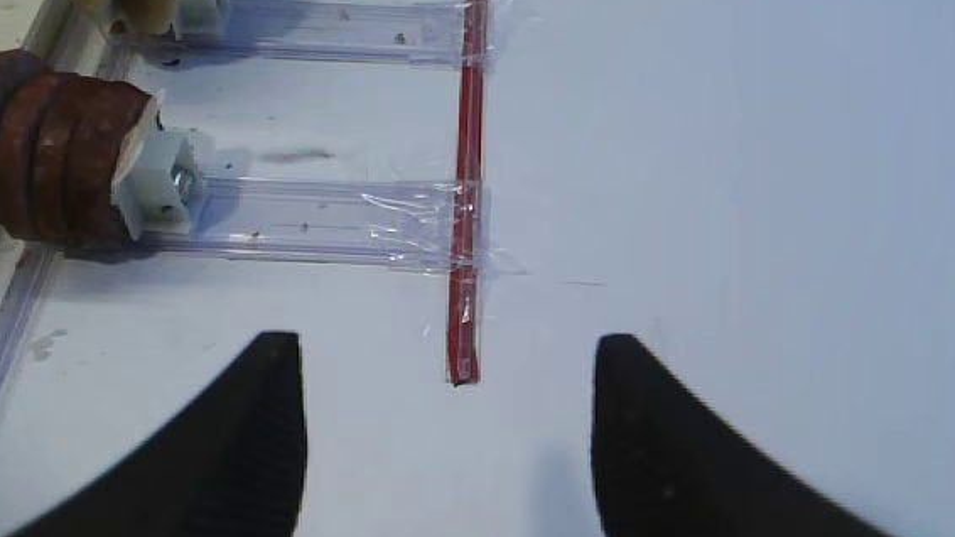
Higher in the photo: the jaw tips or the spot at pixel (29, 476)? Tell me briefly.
The jaw tips are higher in the photo.

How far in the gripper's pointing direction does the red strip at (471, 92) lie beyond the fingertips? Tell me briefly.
26.6 centimeters along the approach axis.

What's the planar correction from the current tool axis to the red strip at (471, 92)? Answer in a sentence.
You'd move 1.2 centimeters to the right and 3.2 centimeters down.

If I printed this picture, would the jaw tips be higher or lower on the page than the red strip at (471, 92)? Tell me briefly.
In the picture, the jaw tips appear lower than the red strip at (471, 92).

